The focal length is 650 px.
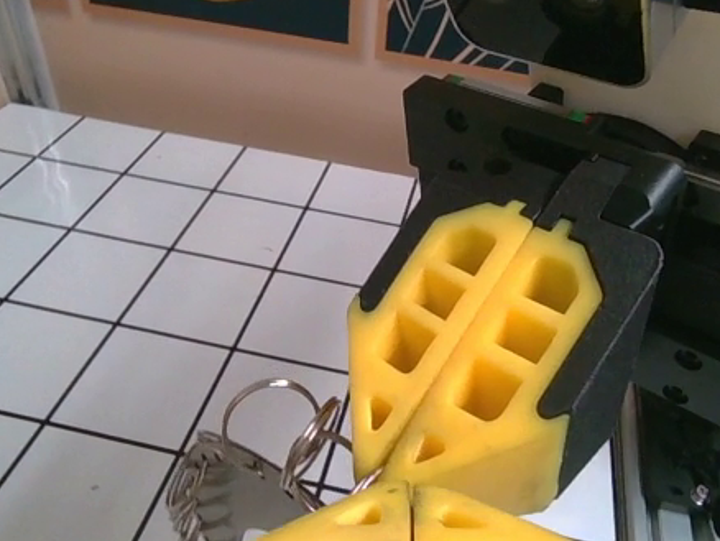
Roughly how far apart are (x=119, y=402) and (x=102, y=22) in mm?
508

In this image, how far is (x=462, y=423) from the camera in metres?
0.117

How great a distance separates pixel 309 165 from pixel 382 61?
14.1 centimetres

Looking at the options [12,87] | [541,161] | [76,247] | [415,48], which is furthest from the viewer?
[12,87]

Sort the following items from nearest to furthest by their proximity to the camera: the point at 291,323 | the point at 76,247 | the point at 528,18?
1. the point at 528,18
2. the point at 291,323
3. the point at 76,247

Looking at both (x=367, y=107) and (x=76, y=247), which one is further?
(x=367, y=107)

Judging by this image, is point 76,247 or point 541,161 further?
point 76,247

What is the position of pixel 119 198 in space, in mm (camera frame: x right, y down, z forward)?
(-241, -73, 669)

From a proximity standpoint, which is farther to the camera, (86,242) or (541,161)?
(86,242)

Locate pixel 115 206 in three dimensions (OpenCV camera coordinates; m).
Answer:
(-0.241, -0.063, 0.659)

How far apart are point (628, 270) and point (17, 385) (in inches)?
19.10

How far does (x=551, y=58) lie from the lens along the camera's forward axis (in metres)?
0.123

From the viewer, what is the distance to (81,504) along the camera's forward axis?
42.0 cm

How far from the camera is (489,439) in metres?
0.114

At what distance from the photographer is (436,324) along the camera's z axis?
0.419ft

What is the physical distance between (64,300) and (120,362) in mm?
92

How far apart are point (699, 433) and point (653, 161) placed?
1.339 ft

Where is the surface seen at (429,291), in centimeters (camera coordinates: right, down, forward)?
(1.5, 0.5, 13.6)

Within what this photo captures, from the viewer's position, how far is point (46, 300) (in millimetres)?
557

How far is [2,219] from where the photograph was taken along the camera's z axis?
0.633 metres

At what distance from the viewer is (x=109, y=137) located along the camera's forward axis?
0.758m

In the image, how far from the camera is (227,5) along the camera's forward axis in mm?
734

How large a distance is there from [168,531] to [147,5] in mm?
595
